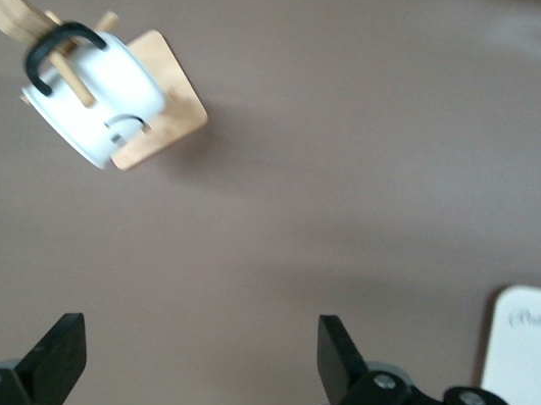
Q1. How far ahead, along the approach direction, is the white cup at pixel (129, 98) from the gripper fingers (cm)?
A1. 17.6 cm

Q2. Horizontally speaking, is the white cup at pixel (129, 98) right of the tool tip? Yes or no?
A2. no

